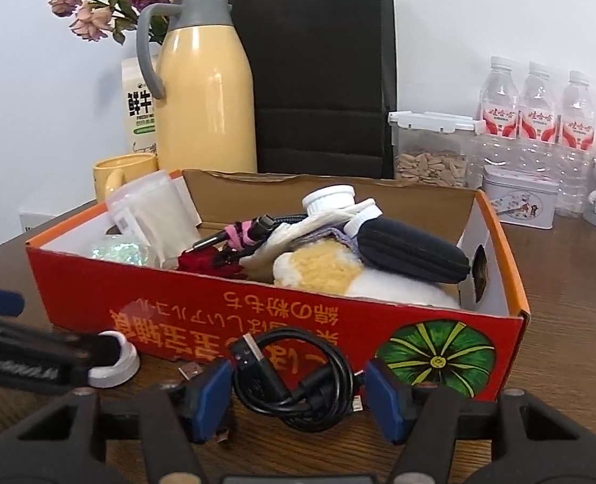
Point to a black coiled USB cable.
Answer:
(293, 387)

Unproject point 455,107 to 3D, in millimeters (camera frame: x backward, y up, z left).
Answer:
(-580, 220, -251)

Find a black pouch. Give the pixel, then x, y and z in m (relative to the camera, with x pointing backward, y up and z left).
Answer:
[411, 253], at (-0.225, -0.006, -0.066)

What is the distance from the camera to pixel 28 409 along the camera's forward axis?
0.630ft

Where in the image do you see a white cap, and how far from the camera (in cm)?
(331,199), 29.4 cm

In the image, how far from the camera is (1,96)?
1.016 meters

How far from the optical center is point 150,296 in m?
0.218

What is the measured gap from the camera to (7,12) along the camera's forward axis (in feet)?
2.879

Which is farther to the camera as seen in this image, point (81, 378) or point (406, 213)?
point (406, 213)

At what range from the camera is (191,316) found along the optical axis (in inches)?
8.40

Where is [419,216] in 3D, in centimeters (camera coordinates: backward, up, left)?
(-38.1, 2.6, -12.0)

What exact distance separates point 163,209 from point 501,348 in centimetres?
29.1

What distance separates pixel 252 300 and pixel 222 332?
33 millimetres

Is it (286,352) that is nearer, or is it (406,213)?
(286,352)

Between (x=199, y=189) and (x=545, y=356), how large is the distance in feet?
1.267

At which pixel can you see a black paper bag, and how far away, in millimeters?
(315, 74), 542 millimeters

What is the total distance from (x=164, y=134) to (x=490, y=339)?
464 millimetres

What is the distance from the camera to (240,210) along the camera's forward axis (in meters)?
0.444

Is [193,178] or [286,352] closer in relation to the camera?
[286,352]

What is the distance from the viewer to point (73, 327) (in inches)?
10.52

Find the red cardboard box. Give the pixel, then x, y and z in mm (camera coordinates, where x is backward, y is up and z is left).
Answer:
(277, 315), at (-193, -36, 10)

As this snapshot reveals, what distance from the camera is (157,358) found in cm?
24.2
